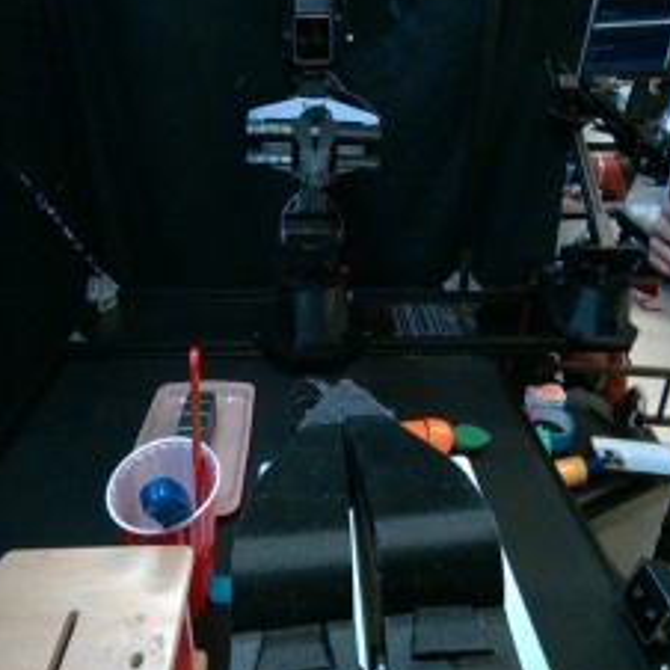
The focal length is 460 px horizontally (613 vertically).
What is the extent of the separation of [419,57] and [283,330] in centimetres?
44.5

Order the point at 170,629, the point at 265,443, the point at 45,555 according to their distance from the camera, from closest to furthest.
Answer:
the point at 170,629, the point at 45,555, the point at 265,443

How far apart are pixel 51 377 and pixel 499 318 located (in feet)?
2.818

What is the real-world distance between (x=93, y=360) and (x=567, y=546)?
736 millimetres

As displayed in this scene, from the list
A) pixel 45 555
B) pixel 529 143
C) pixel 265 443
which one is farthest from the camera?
pixel 529 143

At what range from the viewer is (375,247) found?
945mm

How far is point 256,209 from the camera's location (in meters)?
0.921

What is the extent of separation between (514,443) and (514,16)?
574mm

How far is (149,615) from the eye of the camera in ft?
1.037

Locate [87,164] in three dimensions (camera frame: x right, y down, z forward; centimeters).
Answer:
(-46.9, -24.2, 85.5)

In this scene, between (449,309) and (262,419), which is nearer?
(262,419)

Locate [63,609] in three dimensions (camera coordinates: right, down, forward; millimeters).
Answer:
(-193, 146, 318)

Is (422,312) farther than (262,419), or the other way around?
(422,312)

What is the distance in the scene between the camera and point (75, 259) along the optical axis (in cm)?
85.1

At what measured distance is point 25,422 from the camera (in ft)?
2.132

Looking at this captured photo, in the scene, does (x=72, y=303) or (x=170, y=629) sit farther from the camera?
(x=72, y=303)

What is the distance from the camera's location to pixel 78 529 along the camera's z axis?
0.516 m

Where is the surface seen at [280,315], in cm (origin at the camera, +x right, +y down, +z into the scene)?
(-9.7, -2.5, 80.5)

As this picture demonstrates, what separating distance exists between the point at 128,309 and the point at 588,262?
2.861 ft

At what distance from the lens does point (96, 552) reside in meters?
0.354

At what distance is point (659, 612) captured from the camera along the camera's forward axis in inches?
16.32

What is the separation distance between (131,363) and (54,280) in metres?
0.179

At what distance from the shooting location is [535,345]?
83.0 centimetres
